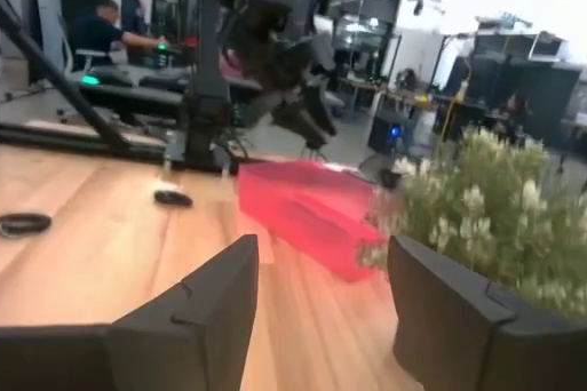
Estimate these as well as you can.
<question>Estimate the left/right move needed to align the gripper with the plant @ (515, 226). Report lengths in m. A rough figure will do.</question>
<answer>0.13 m to the right or so.</answer>
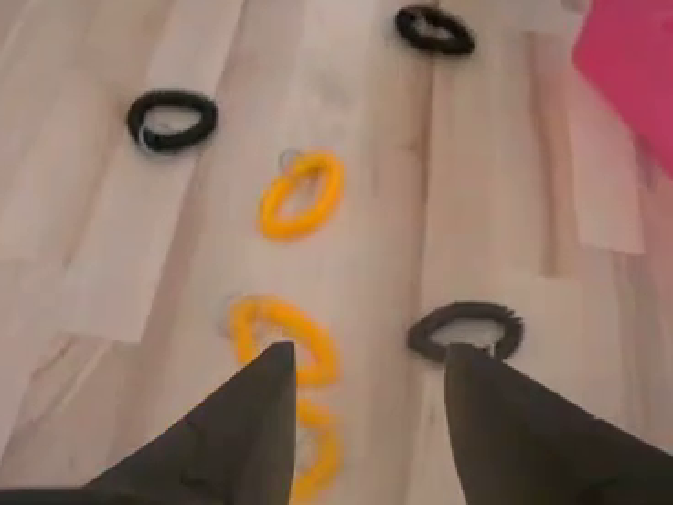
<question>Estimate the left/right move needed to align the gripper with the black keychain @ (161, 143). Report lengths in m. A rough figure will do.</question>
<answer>0.10 m to the left or so.</answer>
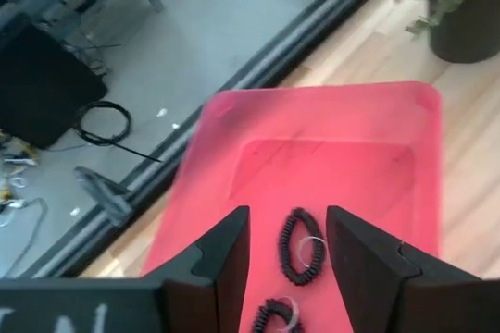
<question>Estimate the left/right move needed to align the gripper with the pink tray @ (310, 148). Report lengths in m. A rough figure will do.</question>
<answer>0.04 m to the right or so.</answer>
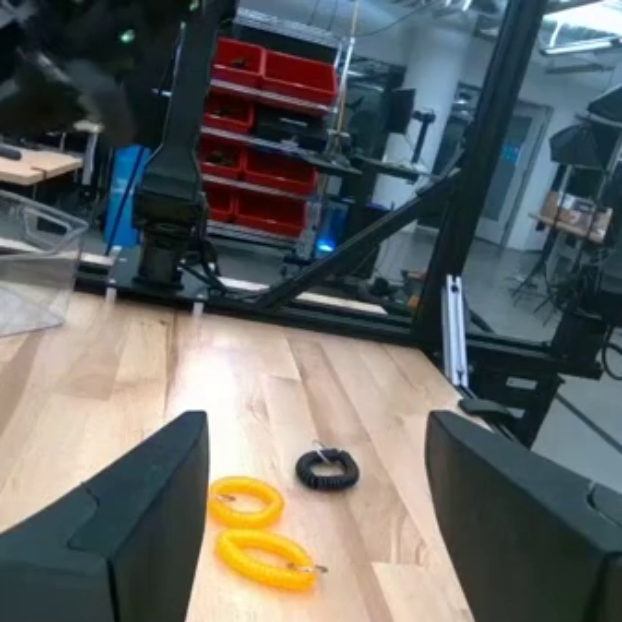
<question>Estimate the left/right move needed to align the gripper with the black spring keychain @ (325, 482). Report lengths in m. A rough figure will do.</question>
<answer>0.03 m to the right or so.</answer>
